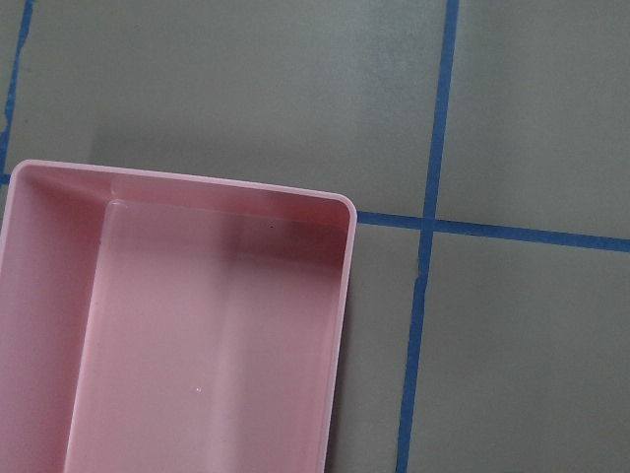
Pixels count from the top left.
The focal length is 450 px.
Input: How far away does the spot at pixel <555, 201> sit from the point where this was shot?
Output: 37.3 centimetres
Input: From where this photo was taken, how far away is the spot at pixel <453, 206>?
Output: 38.3 centimetres
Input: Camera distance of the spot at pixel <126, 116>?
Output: 42.6 centimetres
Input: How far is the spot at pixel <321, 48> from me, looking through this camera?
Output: 40.9 centimetres
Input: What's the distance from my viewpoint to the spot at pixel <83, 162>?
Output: 42.7 centimetres
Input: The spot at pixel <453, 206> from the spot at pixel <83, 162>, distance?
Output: 34.0 centimetres
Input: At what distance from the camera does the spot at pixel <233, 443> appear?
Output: 38.6 centimetres
